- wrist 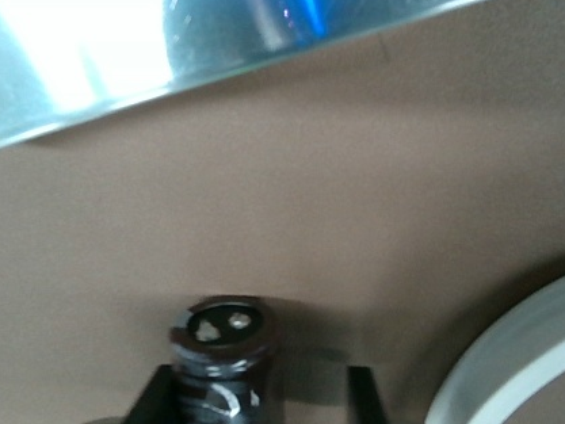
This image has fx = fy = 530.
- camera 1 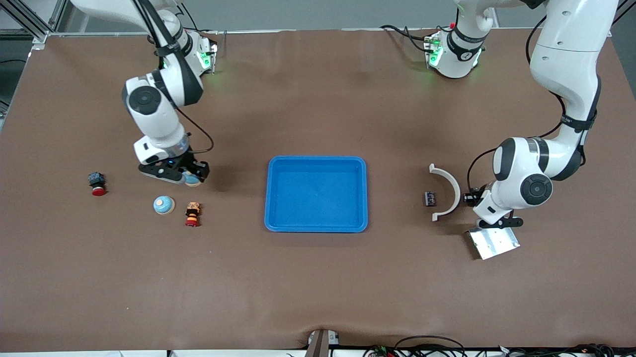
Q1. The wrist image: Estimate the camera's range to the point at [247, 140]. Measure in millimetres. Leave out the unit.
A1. 138

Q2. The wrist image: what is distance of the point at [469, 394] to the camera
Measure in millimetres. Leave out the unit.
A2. 141

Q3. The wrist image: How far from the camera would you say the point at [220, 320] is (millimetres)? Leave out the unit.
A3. 145

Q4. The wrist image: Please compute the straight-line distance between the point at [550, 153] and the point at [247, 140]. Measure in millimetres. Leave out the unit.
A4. 78

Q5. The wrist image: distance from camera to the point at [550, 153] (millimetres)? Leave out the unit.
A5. 131

